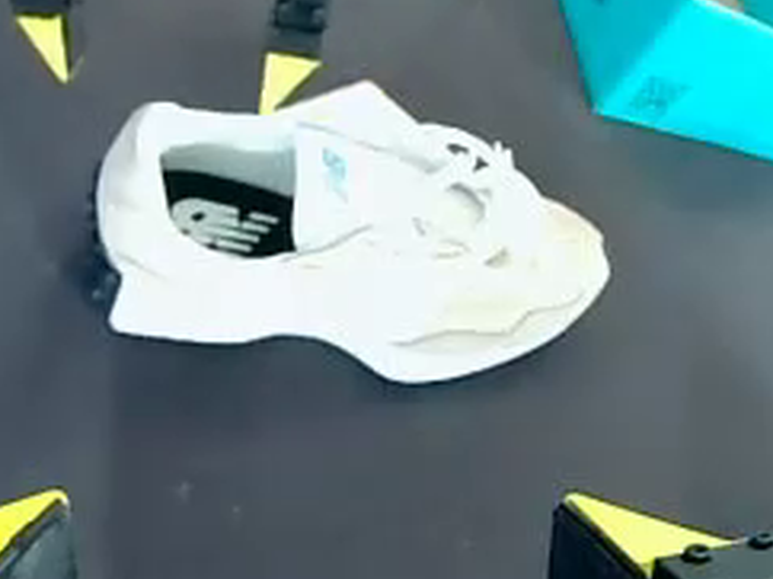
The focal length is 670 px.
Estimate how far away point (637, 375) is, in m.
0.403
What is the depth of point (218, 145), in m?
0.326
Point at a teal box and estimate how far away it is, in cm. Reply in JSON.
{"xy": [685, 4], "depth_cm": 39.3}
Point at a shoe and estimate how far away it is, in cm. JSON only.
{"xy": [356, 225], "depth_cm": 29.9}
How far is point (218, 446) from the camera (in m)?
0.333
